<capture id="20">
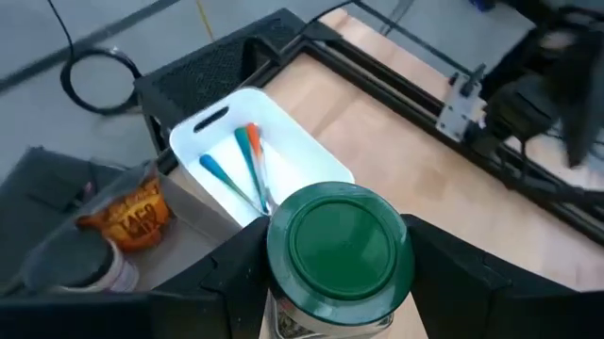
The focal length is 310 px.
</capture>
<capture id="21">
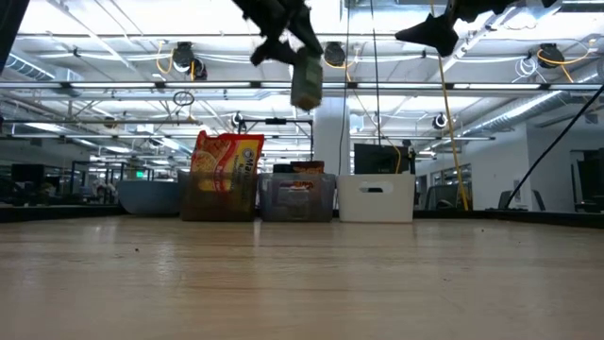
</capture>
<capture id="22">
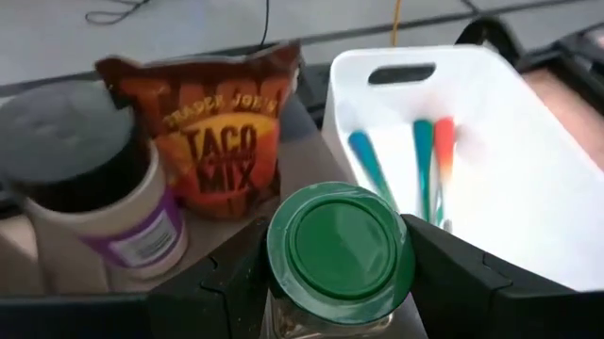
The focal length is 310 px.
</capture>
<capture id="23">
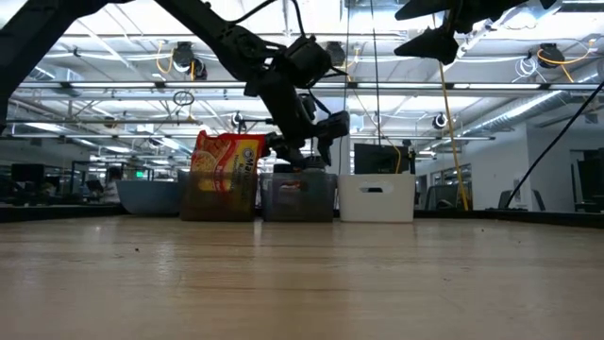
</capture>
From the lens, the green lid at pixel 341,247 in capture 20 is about 8.8 cm away.
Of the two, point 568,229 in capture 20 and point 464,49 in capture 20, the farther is point 464,49 in capture 20.
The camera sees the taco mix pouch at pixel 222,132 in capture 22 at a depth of 14.1 cm.
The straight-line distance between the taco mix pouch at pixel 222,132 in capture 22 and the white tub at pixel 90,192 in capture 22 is 5.8 cm.
